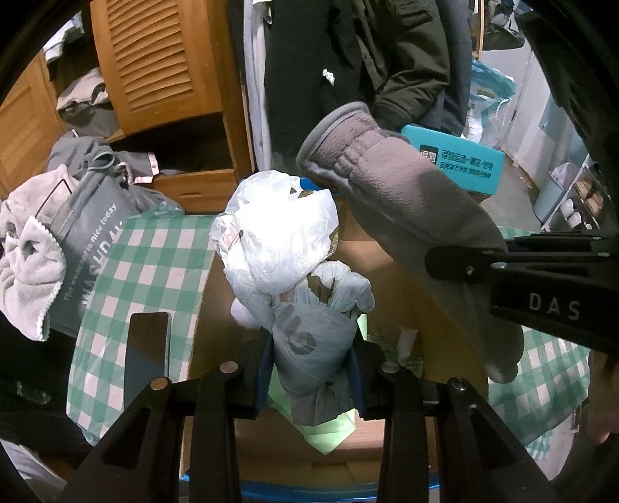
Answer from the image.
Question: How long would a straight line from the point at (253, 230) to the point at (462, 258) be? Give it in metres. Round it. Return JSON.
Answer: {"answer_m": 0.10}

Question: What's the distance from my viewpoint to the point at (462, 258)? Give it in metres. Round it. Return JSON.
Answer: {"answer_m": 0.10}

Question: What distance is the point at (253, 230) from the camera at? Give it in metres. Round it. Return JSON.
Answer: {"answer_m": 0.10}

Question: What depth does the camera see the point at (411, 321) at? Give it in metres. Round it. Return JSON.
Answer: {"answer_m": 0.28}

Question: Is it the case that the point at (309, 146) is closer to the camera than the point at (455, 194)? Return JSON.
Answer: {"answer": false}

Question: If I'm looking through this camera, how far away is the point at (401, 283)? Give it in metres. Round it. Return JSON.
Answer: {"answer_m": 0.31}

